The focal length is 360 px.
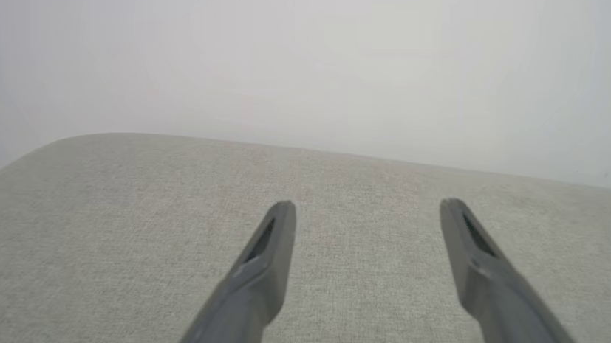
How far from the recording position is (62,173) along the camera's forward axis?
41.9 cm

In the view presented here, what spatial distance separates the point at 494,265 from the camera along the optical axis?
0.074 meters

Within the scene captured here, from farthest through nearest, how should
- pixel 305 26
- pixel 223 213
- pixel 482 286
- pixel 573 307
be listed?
pixel 305 26 → pixel 223 213 → pixel 573 307 → pixel 482 286

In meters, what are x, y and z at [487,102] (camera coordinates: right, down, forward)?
(0.325, -0.124, 0.608)

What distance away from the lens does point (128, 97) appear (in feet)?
2.143

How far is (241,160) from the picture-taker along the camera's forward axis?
0.450 metres

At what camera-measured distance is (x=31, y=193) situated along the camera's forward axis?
385mm

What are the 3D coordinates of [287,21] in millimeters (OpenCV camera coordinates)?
(-28, -232, 564)

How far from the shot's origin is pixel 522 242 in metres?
0.323

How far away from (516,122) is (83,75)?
744 millimetres

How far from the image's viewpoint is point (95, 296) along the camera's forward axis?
27.1 cm

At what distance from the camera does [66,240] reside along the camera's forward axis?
0.321 meters

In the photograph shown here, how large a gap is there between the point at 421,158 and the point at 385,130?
0.303ft

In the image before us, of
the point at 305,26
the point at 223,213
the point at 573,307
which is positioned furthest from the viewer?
the point at 305,26

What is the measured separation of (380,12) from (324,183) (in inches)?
12.14

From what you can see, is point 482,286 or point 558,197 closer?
point 482,286

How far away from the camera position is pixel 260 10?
560 mm

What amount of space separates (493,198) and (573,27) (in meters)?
0.377

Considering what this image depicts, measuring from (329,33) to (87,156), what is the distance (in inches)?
14.30

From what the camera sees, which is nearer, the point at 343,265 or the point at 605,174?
the point at 343,265

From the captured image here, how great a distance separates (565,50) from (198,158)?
1.981 feet

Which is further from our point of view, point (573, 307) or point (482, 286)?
point (573, 307)

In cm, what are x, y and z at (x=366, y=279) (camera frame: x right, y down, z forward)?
(4.7, 8.3, 28.0)
